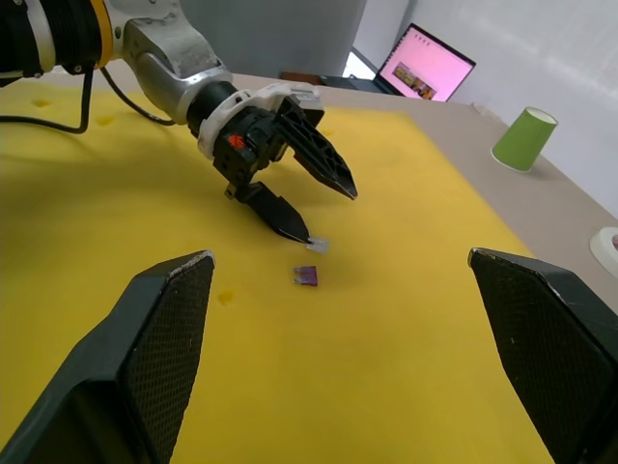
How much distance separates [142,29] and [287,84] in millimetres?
114

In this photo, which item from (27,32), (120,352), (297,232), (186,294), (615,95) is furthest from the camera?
(615,95)

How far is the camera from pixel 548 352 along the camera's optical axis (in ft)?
0.23

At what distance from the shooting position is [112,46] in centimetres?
27.0

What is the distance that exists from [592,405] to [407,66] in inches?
54.50

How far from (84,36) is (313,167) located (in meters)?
0.18

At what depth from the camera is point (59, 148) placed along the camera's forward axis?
0.32 metres

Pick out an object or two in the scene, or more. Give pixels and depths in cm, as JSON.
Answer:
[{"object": "purple fuse", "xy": [304, 276], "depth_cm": 29.0}, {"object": "grey fuse", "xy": [317, 246], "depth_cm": 31.9}]

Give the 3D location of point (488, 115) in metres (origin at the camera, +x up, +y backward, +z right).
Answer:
(0.230, -0.754, 0.362)

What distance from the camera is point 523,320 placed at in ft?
0.26

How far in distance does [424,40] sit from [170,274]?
1.38 m

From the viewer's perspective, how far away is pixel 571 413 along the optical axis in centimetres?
6.6

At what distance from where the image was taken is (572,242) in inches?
18.82

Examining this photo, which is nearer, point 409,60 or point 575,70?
point 575,70

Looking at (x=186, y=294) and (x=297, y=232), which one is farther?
(x=297, y=232)

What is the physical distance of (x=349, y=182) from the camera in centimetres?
28.1

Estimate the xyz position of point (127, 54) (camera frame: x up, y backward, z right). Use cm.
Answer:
(13.1, -28.1, -13.4)

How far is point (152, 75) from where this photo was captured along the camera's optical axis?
0.28m
